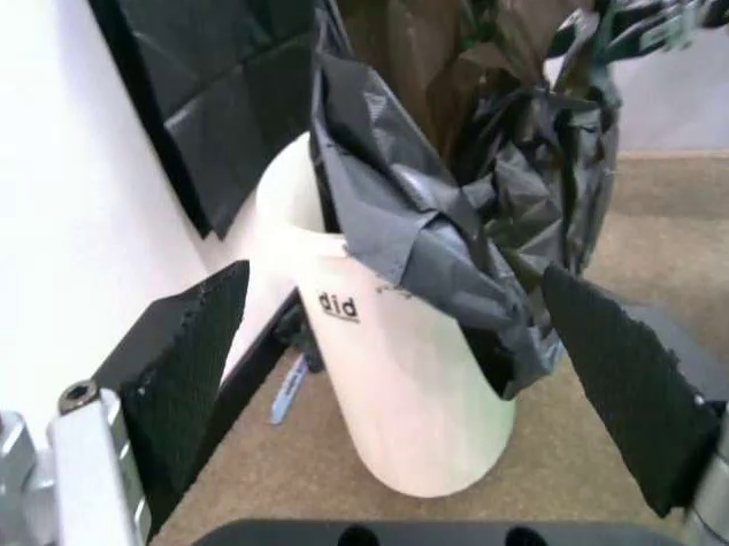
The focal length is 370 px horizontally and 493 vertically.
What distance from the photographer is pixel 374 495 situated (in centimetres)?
41.6

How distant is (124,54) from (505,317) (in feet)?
1.264

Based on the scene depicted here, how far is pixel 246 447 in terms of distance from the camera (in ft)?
1.622

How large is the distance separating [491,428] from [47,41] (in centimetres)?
48.1

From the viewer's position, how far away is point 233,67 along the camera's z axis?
17.65 inches

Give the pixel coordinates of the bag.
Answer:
(458, 227)

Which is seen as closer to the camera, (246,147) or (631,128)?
(246,147)

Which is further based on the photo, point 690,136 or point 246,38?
point 690,136

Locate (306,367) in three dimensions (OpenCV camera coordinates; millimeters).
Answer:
(-88, 108, 566)

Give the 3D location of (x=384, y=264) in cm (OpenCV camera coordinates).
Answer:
(1.1, -0.3, 20.5)

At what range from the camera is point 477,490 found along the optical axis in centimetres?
39.5

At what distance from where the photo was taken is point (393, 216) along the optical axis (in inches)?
8.03

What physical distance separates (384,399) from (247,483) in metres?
0.234

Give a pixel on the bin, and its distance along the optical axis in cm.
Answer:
[400, 386], 32.1 cm

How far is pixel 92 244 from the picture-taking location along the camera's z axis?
0.362 meters

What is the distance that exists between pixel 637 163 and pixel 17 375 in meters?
0.947

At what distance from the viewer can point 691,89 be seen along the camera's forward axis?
65.3 centimetres

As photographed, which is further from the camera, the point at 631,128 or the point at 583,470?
the point at 631,128

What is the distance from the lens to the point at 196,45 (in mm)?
402
